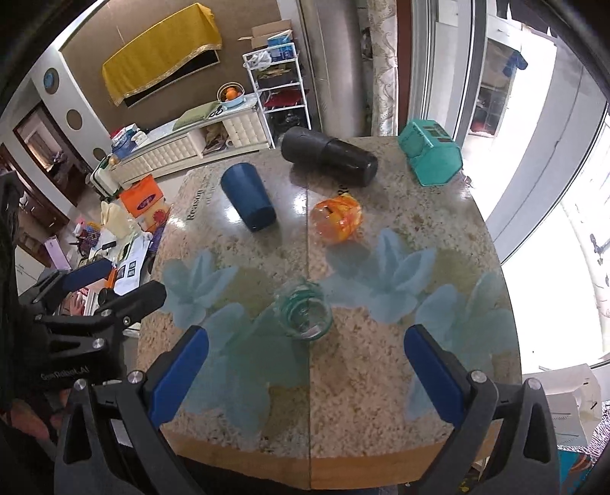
The black tumbler appears at a camera distance of 366 millimetres.
In reality, the dark blue cup located at <249, 197> is 62 millimetres wide.
The teal hexagonal cup located at <430, 152> has a depth from the camera of 313 millimetres.
